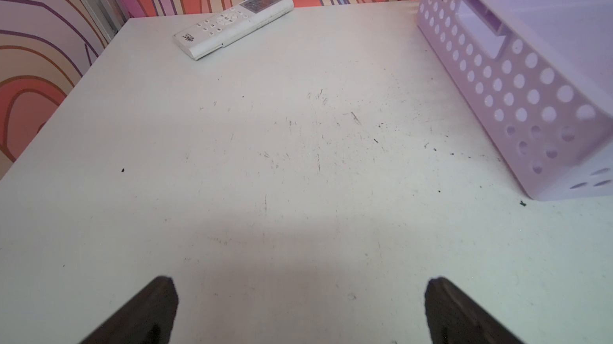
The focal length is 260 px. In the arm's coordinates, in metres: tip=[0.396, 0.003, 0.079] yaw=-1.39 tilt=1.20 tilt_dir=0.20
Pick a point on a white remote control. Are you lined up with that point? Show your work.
White remote control: at (235, 22)
Going straight down, the gripper lands at: (306, 329)
Offset right in the image ≈ -0.082 m
Offset up in the image ≈ 0.305 m
Image right, in the arm's axes = (cos(yaw), sin(yaw)) = (cos(-1.39), sin(-1.39)) = (0.180, -0.984)
Image up, in the arm's axes = (-sin(yaw), cos(yaw)) = (0.984, 0.180)
Move = offset right × image right + offset up × image up = -0.082 × (0.180, -0.984) + 0.305 × (0.984, 0.180) = (0.285, 0.136) m
Goal = tip + move = (0.396, 0.003) + (0.285, 0.136) = (0.681, 0.139) m
Distance to move = √(0.285² + 0.136²) = 0.316 m
Lined up (within 0.02 m)? 0.316 ≥ 0.02, so no
